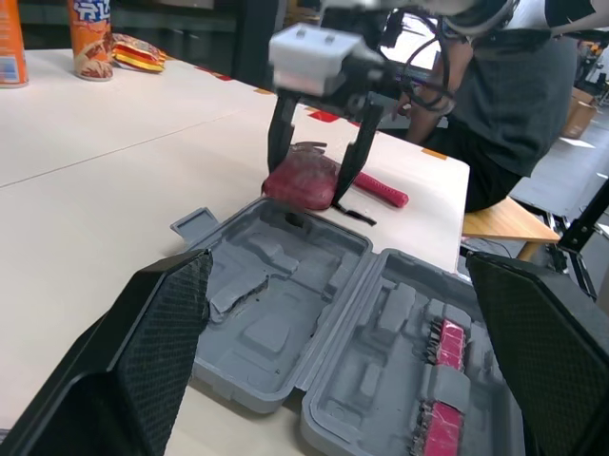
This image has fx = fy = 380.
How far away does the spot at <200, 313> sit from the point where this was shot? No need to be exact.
9 cm
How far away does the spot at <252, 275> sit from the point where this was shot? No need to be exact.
27 cm
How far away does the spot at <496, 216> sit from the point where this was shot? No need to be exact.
105 cm
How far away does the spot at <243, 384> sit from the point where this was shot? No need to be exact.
20 cm
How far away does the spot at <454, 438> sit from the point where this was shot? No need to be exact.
20 cm
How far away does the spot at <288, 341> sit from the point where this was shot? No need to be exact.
24 cm
